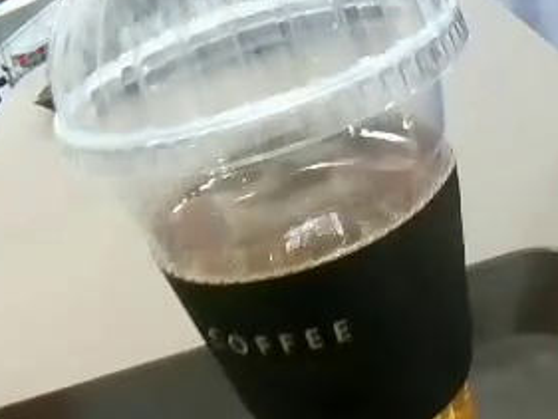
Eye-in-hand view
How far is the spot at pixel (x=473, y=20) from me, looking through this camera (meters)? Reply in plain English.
Along the camera's viewing axis, the spot at pixel (x=473, y=20) is 0.609 m out.
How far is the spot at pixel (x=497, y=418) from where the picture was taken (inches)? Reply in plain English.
The estimated depth of the spot at pixel (x=497, y=418) from the camera is 9.2 in.
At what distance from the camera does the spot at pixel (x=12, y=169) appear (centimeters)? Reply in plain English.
The spot at pixel (x=12, y=169) sits 64.9 cm from the camera.
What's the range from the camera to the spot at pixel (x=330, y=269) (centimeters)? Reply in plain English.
Measured from the camera, the spot at pixel (x=330, y=269) is 13.6 cm away.
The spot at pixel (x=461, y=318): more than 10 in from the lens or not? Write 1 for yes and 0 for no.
0
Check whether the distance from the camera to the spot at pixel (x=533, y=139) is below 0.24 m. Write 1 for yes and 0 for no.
0
